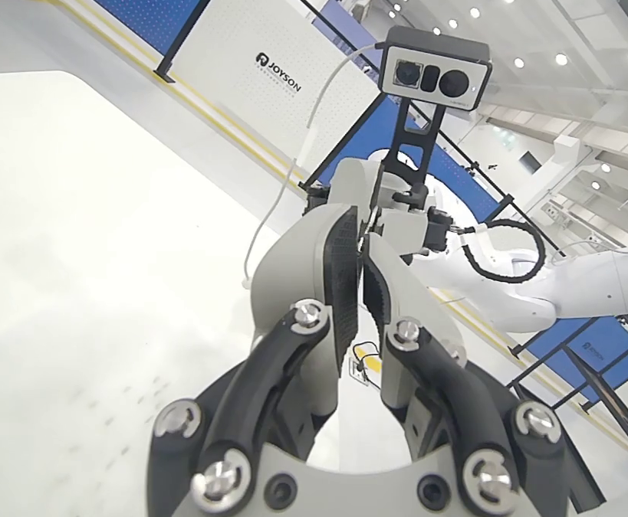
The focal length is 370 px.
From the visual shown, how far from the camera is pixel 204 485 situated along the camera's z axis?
7.2 centimetres

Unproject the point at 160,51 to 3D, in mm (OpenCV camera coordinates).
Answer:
(-1155, -1551, 2775)

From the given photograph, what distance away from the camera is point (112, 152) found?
55.2 centimetres

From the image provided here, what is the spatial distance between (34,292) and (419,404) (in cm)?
36.2

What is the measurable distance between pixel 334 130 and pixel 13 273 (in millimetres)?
2675

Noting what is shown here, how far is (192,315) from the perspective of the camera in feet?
1.443

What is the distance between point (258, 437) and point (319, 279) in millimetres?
50

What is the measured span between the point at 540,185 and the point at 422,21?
14.276 feet

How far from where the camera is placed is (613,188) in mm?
6218

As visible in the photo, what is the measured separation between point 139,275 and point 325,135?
8.579ft

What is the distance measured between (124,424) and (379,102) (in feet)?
8.771

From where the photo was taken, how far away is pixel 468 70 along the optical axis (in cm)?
23.5

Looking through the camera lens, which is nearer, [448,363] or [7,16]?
[448,363]

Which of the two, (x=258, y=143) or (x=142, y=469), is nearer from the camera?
(x=142, y=469)

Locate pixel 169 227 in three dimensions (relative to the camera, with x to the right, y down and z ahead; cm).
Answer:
(-19.6, -4.3, 52.4)

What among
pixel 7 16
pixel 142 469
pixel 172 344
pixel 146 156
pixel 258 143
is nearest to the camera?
pixel 142 469

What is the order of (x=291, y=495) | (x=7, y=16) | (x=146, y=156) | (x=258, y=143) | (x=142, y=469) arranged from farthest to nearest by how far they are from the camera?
(x=258, y=143) > (x=7, y=16) > (x=146, y=156) > (x=142, y=469) > (x=291, y=495)

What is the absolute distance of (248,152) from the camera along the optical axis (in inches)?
111.36

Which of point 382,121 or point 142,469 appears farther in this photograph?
point 382,121

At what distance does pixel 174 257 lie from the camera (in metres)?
0.488

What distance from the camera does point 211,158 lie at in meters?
2.431

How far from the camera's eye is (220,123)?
2.856 metres

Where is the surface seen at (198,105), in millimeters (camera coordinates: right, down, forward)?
(-880, -1165, 2830)
